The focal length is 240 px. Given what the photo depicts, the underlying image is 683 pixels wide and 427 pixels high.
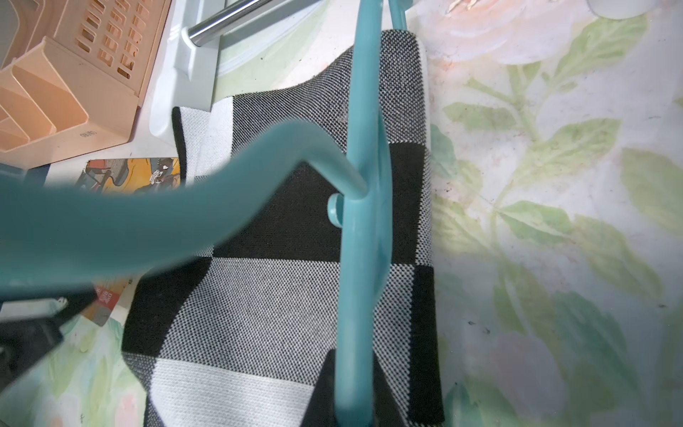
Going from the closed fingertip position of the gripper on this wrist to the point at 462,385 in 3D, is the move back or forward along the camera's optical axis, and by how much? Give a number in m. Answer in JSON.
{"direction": "forward", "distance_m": 0.040}

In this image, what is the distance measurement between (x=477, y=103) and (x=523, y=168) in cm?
5.3

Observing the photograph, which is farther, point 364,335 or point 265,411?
point 265,411

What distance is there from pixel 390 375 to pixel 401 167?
0.106m

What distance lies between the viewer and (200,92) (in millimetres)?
264

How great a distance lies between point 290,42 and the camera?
0.261 m

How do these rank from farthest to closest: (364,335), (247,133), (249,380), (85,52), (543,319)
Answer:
(85,52) > (247,133) > (249,380) > (543,319) > (364,335)

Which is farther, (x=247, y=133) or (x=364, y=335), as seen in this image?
(x=247, y=133)

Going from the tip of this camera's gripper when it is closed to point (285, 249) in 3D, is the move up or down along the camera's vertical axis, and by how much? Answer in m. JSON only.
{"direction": "up", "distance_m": 0.032}

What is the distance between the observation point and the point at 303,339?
148mm

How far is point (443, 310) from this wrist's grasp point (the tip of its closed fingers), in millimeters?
79

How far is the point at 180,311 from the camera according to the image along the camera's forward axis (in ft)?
0.551

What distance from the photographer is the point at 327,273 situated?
153 mm

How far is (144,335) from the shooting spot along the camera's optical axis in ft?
0.571

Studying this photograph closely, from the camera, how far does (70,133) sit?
0.306 metres

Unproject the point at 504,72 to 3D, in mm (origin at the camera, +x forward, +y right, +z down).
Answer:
(167, 110, -97)

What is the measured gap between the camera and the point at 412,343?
122 mm

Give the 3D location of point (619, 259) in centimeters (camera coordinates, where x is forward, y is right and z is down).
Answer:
(12.3, 14.0, 1.8)

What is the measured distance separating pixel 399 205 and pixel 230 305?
0.440ft

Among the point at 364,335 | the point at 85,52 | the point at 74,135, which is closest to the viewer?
the point at 364,335

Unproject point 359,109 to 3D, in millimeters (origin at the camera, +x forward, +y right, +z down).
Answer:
(82, 5, -36)

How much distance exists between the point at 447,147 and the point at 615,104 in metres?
0.091

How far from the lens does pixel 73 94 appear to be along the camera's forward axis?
27.5cm

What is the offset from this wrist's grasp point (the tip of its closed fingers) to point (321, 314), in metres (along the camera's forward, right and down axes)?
(0.054, -0.015, 0.003)

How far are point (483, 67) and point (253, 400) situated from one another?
0.849 feet

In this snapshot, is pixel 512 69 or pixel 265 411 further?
pixel 512 69
